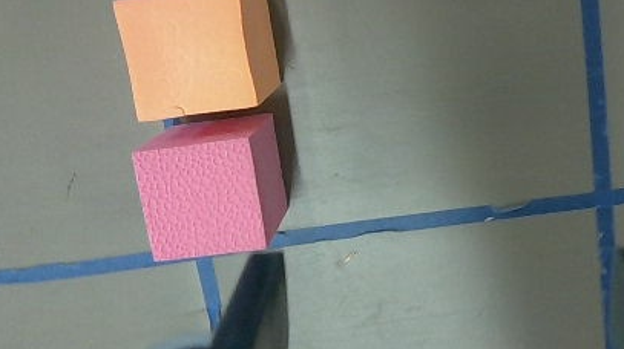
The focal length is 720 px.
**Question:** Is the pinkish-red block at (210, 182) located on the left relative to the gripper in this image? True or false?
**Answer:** true

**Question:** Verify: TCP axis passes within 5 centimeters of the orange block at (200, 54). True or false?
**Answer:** false

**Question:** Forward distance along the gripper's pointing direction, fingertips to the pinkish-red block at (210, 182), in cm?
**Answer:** ~19.5 centimeters

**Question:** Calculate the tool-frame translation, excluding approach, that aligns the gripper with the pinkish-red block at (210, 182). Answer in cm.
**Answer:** left 11.1 centimeters; down 4.2 centimeters

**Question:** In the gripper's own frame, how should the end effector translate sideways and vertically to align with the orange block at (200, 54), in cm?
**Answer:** left 11.2 centimeters; up 2.4 centimeters

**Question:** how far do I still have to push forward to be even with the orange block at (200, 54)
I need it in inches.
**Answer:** ~7.6 inches

